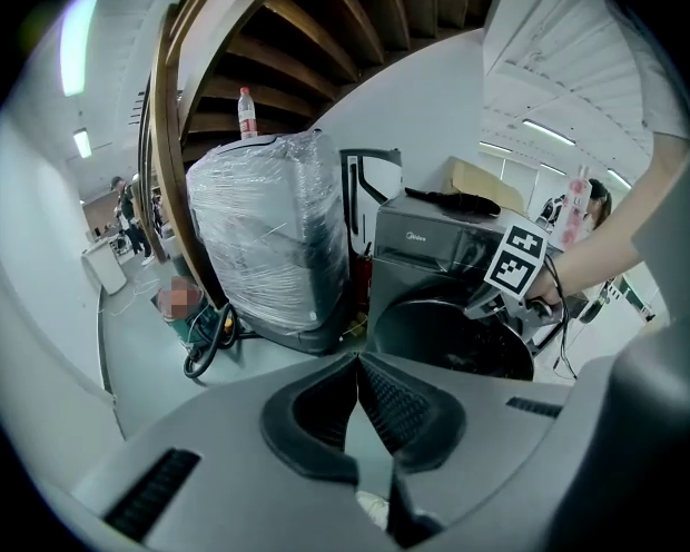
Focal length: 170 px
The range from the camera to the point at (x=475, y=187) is 804 mm.
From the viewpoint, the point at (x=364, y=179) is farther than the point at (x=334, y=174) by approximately 438 mm.
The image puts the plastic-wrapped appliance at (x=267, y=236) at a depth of 578 mm.
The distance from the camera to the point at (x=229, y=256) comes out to 665 mm.
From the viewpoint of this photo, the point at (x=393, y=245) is 420 mm away.
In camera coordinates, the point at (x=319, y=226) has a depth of 657 mm.
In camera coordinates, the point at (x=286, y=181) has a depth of 492 mm.
